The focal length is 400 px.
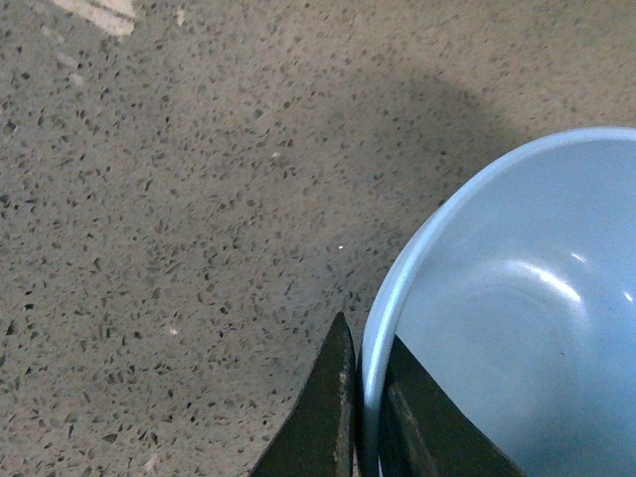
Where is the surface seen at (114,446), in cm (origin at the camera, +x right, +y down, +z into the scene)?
(-5.6, 5.5, 10.8)

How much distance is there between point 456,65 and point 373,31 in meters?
0.040

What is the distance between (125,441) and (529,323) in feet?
0.428

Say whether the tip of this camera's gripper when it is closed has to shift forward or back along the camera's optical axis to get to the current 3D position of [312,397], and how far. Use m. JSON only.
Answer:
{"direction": "back", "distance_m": 0.032}

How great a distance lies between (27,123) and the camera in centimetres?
11.4

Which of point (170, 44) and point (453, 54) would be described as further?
point (453, 54)

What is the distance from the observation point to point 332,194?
0.461ft

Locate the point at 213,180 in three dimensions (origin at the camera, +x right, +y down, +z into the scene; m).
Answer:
(-0.034, -0.021, 0.128)

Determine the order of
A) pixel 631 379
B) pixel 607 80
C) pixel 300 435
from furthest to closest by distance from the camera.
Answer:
pixel 607 80
pixel 631 379
pixel 300 435

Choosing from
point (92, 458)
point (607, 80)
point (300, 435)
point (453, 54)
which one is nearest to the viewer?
point (300, 435)

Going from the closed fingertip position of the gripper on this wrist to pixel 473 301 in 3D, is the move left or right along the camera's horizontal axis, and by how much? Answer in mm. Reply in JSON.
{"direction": "right", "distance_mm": 42}

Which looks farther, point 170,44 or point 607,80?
point 607,80

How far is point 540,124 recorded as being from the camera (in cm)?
17.9

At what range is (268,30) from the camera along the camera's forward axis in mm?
144

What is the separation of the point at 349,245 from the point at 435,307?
3.6 centimetres

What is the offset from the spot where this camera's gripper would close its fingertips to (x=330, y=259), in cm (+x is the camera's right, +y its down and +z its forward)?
(-0.5, -1.6, 3.4)

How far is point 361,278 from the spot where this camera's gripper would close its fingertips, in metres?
0.038

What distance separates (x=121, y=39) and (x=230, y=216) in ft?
0.219

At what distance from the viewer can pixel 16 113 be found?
11.3 cm

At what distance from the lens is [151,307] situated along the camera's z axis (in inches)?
4.57

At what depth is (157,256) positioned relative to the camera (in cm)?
11.9

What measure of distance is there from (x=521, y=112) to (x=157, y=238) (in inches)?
6.35

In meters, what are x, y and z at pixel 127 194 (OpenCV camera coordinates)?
(-0.057, -0.015, 0.119)

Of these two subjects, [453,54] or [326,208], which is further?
[453,54]

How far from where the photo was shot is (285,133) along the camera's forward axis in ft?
0.456

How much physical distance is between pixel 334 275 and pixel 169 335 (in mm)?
55

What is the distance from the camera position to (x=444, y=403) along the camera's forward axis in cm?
6.9
